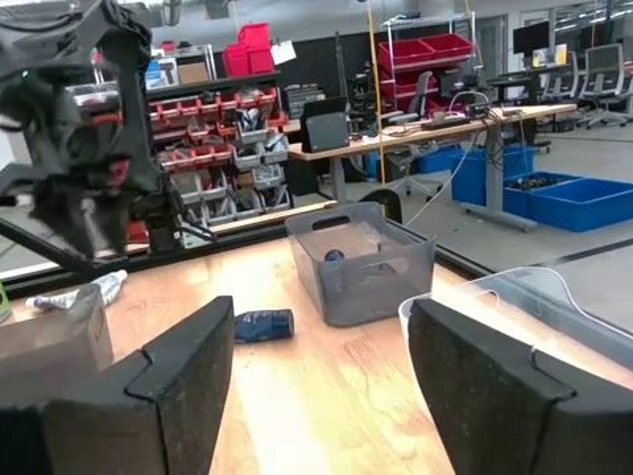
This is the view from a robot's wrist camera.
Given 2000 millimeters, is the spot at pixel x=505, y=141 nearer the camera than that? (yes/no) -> No.
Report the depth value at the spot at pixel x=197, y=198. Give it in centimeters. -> 236.5 centimeters or so.
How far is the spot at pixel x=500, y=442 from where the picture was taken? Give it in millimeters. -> Its depth is about 70 millimeters.
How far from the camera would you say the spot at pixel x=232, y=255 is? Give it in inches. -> Close to 29.2 inches.
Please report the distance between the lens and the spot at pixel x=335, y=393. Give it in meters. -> I'd estimate 0.373 meters.
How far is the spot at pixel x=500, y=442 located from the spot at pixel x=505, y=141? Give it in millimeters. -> approx 3156 millimeters
